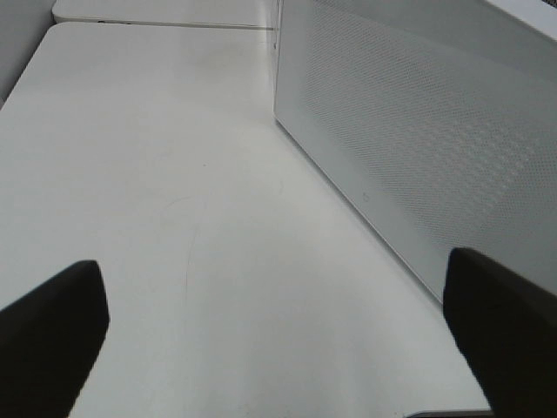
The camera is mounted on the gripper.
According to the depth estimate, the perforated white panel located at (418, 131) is 33.7 centimeters from the camera.
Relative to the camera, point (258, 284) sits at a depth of 39.7 centimeters.
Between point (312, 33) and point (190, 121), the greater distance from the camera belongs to point (190, 121).
